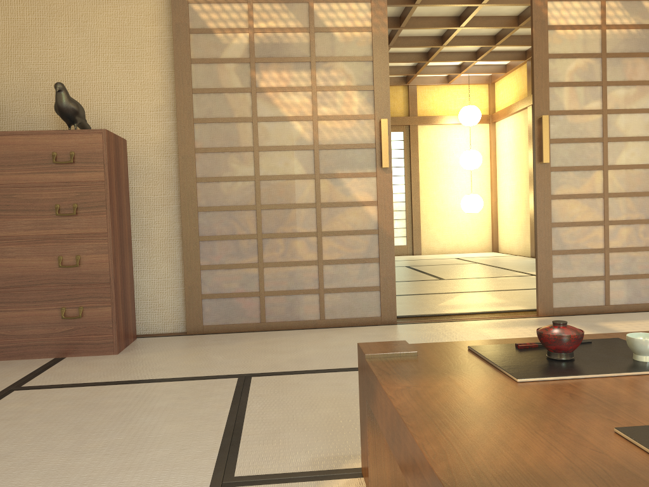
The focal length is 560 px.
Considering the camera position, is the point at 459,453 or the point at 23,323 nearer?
the point at 459,453

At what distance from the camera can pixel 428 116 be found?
9562 millimetres

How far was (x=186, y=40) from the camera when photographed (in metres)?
3.41

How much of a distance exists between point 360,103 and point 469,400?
9.03 ft

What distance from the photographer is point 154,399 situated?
2193mm

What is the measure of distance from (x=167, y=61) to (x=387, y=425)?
3.05m

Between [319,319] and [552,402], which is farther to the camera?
[319,319]

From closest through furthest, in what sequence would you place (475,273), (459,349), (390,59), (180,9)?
(459,349)
(180,9)
(475,273)
(390,59)

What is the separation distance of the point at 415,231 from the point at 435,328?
6.37 m

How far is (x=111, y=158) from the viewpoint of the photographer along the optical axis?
3019 mm

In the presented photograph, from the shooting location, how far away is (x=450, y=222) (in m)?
9.74

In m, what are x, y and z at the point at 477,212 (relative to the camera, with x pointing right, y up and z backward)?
(2.49, 0.51, -9.14)

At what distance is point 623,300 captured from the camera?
12.2ft

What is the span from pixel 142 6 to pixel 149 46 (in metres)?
0.25

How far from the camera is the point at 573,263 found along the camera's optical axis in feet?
12.0

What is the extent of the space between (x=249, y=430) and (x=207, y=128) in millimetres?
2142

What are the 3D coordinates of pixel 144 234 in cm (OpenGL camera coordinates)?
(-114, 6, -354)

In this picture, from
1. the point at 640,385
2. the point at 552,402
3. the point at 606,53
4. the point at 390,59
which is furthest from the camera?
the point at 390,59

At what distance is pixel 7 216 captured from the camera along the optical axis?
9.55 feet

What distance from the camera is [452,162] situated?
382 inches

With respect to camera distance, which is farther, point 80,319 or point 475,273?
point 475,273

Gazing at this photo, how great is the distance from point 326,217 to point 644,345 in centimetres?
245

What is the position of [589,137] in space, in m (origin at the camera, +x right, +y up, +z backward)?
(1.71, 0.68, -3.64)
